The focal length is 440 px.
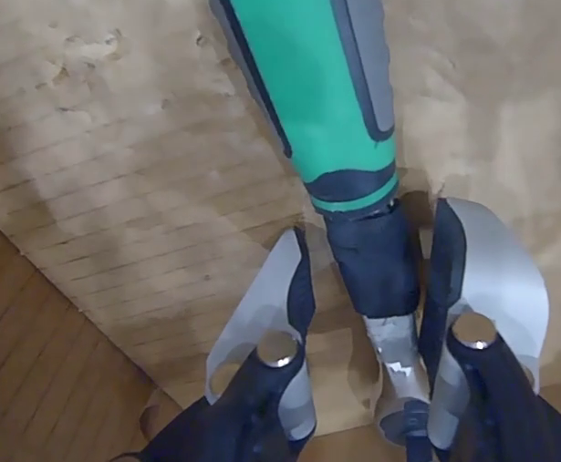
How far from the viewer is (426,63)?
99 mm

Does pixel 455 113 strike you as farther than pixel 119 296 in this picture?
No

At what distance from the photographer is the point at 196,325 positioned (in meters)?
0.165

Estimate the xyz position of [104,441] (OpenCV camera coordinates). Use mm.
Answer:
(-56, 69, 161)

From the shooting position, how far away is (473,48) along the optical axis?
95mm

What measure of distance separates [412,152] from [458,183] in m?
0.017

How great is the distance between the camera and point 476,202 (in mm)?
122

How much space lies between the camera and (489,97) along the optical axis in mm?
102

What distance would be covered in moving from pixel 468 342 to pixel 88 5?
0.104 m

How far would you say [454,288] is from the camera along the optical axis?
0.087 meters

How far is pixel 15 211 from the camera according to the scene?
14.0 centimetres

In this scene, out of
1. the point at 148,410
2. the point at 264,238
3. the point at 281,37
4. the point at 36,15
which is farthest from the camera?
the point at 148,410

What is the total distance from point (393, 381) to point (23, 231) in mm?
116

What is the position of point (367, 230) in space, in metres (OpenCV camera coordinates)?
(0.020, 0.001, 0.107)

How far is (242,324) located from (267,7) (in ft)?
0.199

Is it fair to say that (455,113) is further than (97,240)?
No

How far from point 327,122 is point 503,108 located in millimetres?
50

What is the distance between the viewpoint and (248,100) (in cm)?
11.2

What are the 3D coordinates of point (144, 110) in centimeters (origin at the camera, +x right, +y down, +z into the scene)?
(-3.3, -2.9, 11.7)

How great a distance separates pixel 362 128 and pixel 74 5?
2.65 inches

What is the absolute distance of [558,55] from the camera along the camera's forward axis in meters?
0.092

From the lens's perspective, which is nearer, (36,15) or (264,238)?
(36,15)

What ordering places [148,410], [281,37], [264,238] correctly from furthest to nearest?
[148,410] > [264,238] > [281,37]
